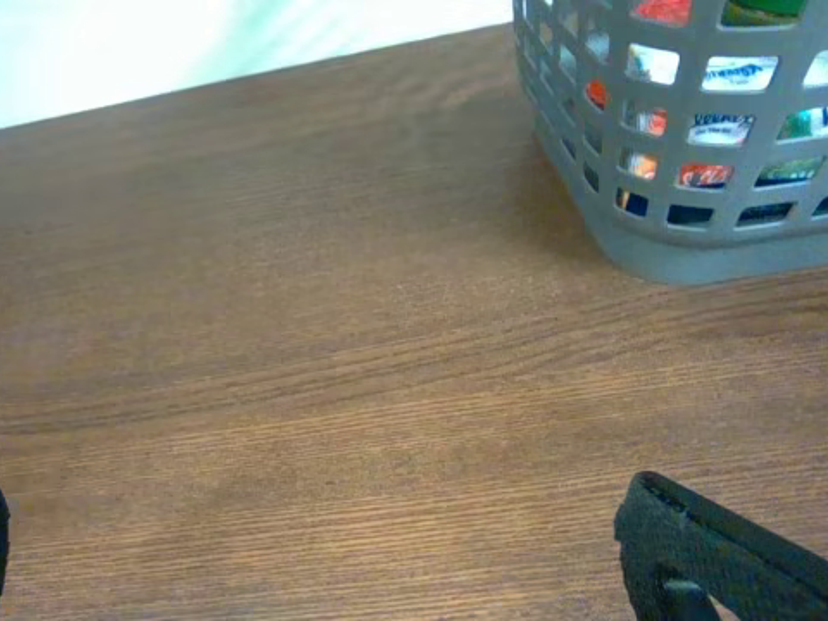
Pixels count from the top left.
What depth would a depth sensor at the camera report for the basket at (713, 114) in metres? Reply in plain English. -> The scene depth at the basket at (713, 114) is 0.213 m.
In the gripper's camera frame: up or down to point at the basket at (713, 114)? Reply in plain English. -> As shown by the wrist cam, the gripper reaches the basket at (713, 114) in aim by moving up.
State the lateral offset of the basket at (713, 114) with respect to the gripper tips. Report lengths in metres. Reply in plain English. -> The sideways correction needed to align the end effector with the basket at (713, 114) is 0.145 m right.
